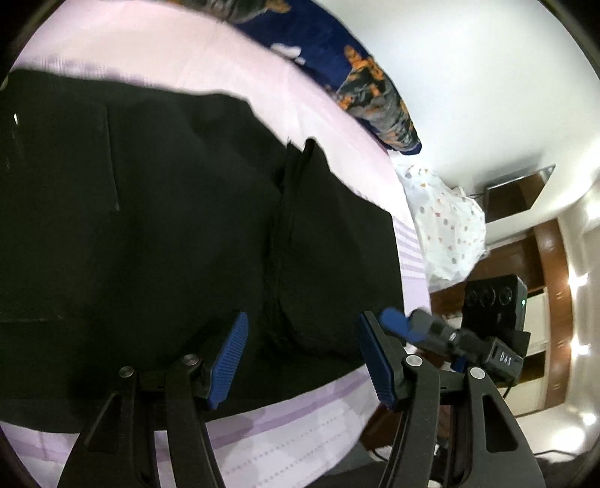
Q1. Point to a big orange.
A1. Not found.

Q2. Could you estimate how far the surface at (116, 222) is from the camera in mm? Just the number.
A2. 91

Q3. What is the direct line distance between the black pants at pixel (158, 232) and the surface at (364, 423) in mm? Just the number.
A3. 285

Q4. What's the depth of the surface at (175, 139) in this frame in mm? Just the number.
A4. 116

